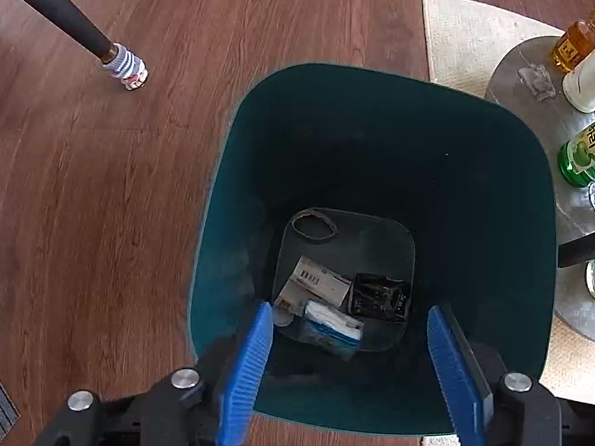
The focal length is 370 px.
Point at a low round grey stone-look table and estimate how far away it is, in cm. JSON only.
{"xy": [546, 115], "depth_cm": 43.2}
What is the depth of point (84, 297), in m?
0.430
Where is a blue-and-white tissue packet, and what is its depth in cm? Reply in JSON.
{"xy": [331, 328], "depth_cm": 43.5}
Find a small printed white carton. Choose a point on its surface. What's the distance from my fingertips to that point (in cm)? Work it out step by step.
Where the fingertips would meet: at (347, 311), depth ≈ 13.1 cm
Small printed white carton: at (313, 283), depth ≈ 46.2 cm
Forward = object depth − fingertip depth = 46.2 − 13.1 = 33.1 cm
Right of the fingertips ≈ -4.4 cm
Down from the fingertips ≈ 5.2 cm
Distance = √(forward² + right² + down²) = √(33.1² + (-4.4)² + 5.2²) = 33.8 cm
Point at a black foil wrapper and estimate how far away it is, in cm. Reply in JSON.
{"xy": [380, 295], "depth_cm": 45.3}
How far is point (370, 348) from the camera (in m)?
0.457
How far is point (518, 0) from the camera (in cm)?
68.1
